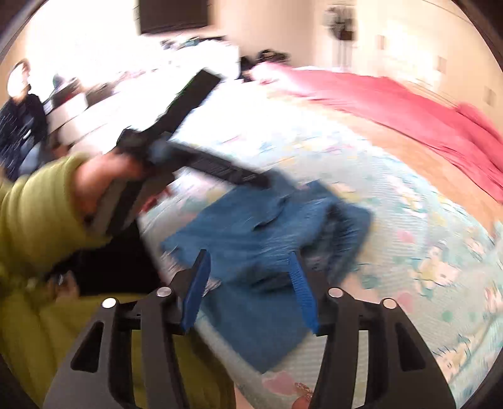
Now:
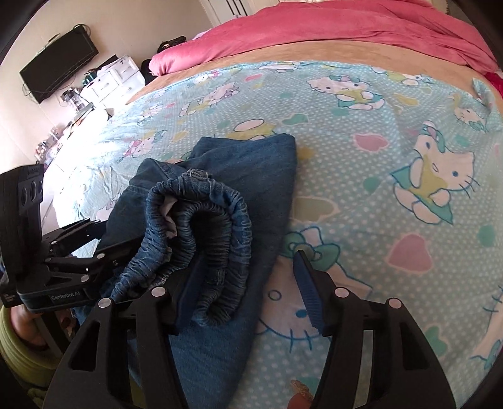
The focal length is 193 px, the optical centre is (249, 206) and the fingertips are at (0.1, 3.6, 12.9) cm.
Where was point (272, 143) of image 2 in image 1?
[357, 211]
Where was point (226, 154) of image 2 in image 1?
[329, 203]
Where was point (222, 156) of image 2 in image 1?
[326, 204]
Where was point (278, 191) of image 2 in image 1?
[349, 244]
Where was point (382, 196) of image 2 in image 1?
[402, 267]
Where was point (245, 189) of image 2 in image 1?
[331, 233]
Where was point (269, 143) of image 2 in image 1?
[356, 210]
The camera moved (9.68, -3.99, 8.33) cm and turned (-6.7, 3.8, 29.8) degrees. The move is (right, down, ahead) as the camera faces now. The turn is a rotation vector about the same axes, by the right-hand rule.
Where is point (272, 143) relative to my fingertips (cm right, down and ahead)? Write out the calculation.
In image 1: (357, 211)
Lens distortion: too large to triangulate
Estimated depth ≈ 15.1 cm
Right of the camera ≈ 1.8 cm
Down from the camera ≈ -5.1 cm
Offset = (right, down, depth) - fingertips = (1.8, -5.1, 15.1) - (0.1, 3.6, 12.9) = (1.7, -8.7, 2.2) cm
Between the fingers? no
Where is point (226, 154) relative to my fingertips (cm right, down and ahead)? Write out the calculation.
In image 1: (329, 203)
Lens distortion: too large to triangulate
Estimated depth ≈ 16.2 cm
Right of the camera ≈ -2.0 cm
Down from the camera ≈ -4.5 cm
Offset = (right, down, depth) - fingertips = (-2.0, -4.5, 16.2) - (0.1, 3.6, 12.9) = (-2.1, -8.1, 3.3) cm
Between the fingers? no
